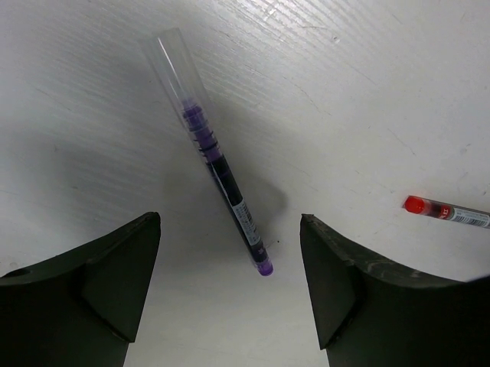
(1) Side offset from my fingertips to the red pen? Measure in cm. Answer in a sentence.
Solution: It's 11.0 cm to the right.
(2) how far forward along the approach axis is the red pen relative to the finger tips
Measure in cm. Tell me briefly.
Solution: Looks like 2.1 cm.
